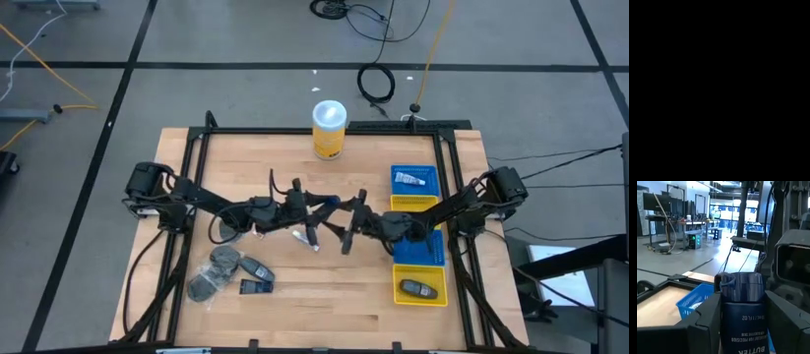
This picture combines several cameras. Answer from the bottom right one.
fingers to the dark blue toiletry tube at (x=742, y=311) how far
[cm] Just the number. 2
